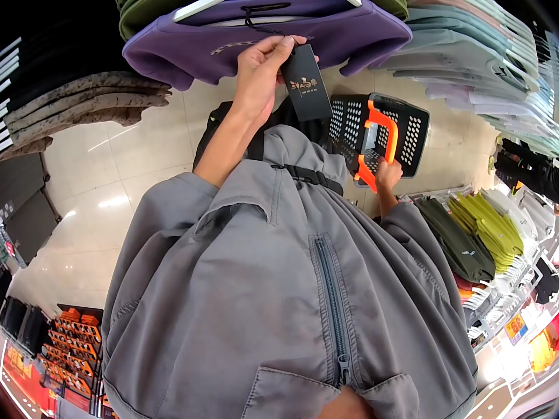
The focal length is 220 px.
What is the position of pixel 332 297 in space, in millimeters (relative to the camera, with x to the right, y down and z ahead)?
(49, 81, 183)

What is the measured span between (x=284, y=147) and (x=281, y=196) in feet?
0.34

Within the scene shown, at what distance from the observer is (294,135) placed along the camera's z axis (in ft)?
1.10

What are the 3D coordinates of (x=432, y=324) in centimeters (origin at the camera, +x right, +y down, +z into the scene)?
(17.6, 12.9, 17.4)

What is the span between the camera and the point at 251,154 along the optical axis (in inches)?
12.48

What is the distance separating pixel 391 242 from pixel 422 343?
0.16 meters

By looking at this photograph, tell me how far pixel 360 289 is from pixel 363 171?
2.137 ft

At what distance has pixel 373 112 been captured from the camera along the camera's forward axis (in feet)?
2.07

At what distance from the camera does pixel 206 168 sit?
0.883 feet

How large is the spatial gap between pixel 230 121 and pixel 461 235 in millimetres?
1411

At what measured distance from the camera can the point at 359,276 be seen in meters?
0.19

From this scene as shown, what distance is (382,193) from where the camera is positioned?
19.37 inches

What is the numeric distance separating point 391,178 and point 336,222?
0.39m

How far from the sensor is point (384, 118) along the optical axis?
0.55m

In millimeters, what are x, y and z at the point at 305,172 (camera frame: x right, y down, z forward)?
(40, -59, 338)

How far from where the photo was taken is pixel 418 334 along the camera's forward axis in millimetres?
157

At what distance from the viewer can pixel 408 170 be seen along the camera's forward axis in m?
1.03
